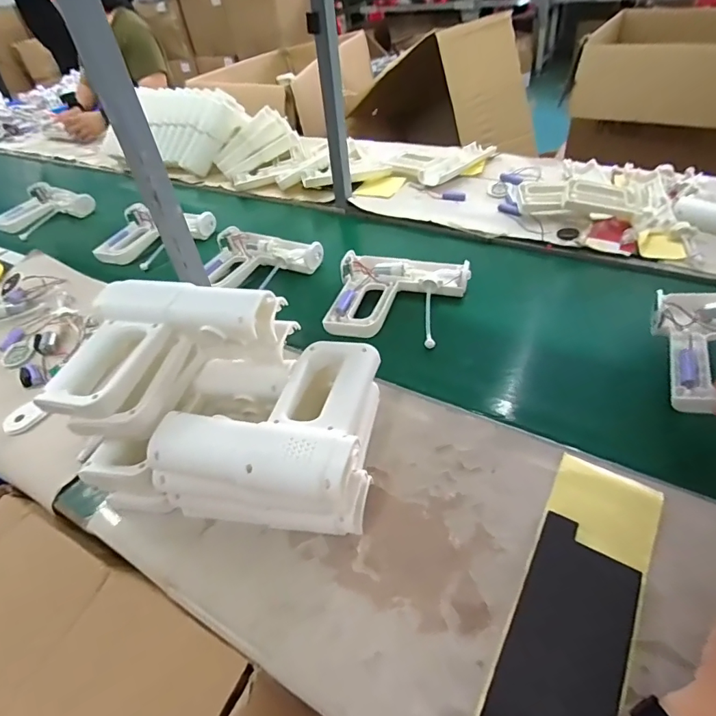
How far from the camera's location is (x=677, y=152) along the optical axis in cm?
125.8

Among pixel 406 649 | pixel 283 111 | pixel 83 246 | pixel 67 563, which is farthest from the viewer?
pixel 283 111

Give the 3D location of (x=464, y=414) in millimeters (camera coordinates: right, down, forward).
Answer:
(132, 70, 557)

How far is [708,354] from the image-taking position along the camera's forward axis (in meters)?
0.536

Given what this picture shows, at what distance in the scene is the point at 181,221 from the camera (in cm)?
61.6

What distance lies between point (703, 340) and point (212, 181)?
110.0 cm

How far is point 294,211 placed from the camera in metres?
1.085

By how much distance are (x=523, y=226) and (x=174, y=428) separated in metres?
0.719

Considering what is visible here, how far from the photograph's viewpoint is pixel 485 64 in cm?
138.4

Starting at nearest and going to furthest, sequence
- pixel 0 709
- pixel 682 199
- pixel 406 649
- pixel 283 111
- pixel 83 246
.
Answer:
pixel 406 649, pixel 0 709, pixel 682 199, pixel 83 246, pixel 283 111

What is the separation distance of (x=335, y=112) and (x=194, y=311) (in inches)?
22.61

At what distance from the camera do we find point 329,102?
847 mm

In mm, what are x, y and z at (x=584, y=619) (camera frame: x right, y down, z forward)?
(202, 233, 399)

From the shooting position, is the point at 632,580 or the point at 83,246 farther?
the point at 83,246

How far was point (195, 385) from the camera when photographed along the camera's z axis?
535 millimetres

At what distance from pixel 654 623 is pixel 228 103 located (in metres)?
1.289

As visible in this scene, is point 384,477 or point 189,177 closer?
point 384,477

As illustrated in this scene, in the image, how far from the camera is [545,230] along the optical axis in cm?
84.0

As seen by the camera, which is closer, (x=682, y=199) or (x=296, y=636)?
(x=296, y=636)

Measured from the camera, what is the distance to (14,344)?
769 millimetres

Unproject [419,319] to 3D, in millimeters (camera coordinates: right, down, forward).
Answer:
(96, -61, 704)

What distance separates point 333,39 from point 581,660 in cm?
92.8

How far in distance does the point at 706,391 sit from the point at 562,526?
0.237m
